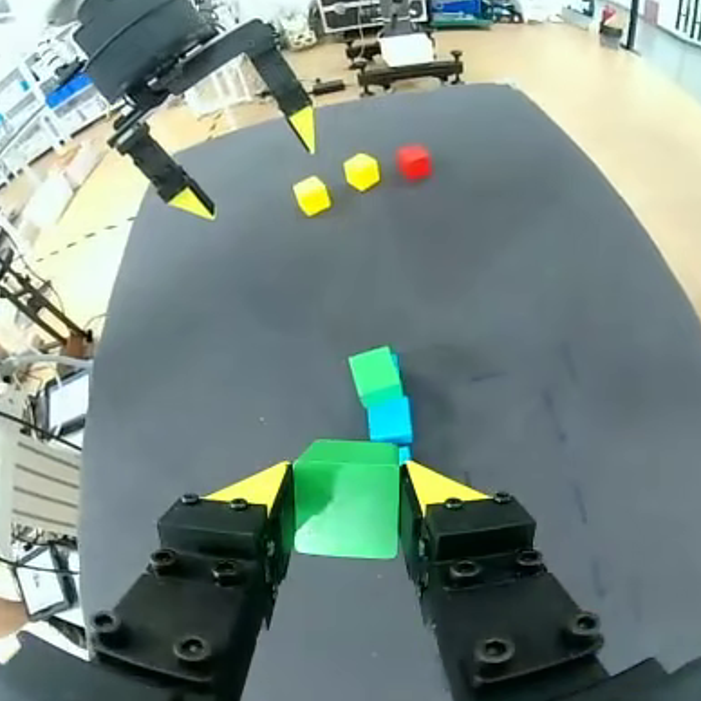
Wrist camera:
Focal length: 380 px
[request] Is the green cube seen at (374, 369) narrow enough to fit between fingers with a 70 millimeters opening? Return a boolean.
[reply] true
[request] If the small red cube seen at (414, 161) were slid to the green cube seen at (374, 369), which way would it move in the image, down or up?
[reply] down
[request] Is the yellow cube seen at (362, 170) located up or down from the green cube seen at (374, 369), as seen in the picture?
[reply] up
